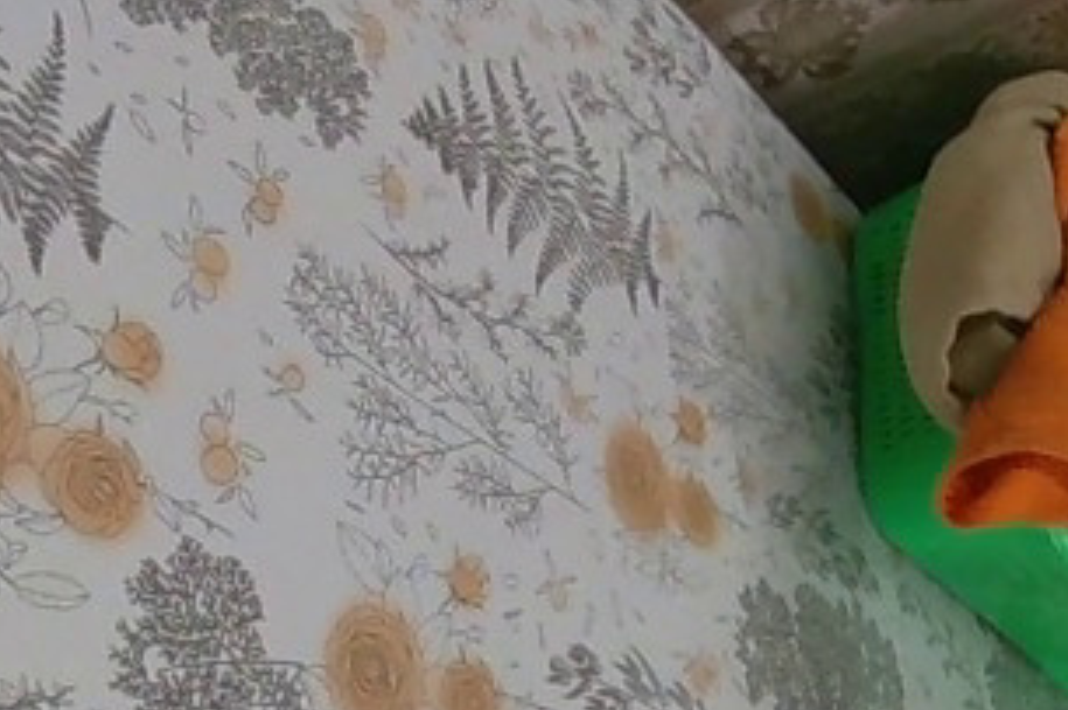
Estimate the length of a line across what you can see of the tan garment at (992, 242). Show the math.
Physical span ≈ 6.8 cm
Endpoints: (914, 205), (1059, 274)
Apparent span = √((1059 - 914)² + (274 - 205)²) = 161 px
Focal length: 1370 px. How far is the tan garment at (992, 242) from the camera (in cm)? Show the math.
Distance from the camera = focal length × physical span / apparent span = 1370 × 6.8 / 161 = 57.9 cm
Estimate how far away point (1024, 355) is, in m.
0.56
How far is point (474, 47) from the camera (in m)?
0.52
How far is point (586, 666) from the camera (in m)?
0.47
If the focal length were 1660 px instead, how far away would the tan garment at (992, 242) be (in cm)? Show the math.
Distance from the camera = focal length × physical span / apparent span = 1660 × 6.8 / 161 = 70.1 cm
